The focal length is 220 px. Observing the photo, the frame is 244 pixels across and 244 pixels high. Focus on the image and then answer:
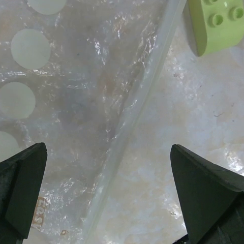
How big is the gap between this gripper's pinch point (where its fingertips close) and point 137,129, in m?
0.058

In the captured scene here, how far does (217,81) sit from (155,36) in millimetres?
69

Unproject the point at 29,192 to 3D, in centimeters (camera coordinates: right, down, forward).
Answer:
(-5.2, 3.9, 11.9)

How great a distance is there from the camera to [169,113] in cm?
20.0

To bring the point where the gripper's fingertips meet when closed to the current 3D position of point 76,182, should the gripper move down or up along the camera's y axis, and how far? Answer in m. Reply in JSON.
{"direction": "down", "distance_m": 0.037}

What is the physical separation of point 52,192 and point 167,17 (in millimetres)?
183

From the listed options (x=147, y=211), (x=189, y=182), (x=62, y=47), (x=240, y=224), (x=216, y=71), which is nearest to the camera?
(x=240, y=224)

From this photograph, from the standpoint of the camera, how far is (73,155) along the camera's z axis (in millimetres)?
196

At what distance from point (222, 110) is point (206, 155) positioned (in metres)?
0.046

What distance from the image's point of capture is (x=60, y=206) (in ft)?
0.676

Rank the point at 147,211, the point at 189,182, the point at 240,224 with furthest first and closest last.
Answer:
1. the point at 147,211
2. the point at 189,182
3. the point at 240,224

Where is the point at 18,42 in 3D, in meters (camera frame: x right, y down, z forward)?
(-0.081, -0.062, 0.165)

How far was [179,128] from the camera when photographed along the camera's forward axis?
0.675ft

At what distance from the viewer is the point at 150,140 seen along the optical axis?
204mm

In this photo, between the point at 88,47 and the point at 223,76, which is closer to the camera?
the point at 88,47

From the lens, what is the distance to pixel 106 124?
194mm

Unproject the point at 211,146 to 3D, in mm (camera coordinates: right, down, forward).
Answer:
(85, 23, 216)

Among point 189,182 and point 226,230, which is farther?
point 189,182

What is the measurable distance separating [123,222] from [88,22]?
0.189m

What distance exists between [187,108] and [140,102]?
4.4 centimetres

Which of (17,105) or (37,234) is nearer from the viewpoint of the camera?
(17,105)

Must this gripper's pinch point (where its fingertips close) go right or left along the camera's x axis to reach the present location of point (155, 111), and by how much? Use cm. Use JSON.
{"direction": "right", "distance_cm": 4.0}

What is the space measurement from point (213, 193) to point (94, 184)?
0.441ft

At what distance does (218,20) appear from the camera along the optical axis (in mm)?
167

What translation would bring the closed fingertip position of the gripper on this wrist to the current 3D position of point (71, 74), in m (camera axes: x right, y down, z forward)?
(-0.031, -0.058, 0.030)

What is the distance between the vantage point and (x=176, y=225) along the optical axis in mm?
233

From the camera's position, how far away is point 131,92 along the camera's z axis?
0.190 meters
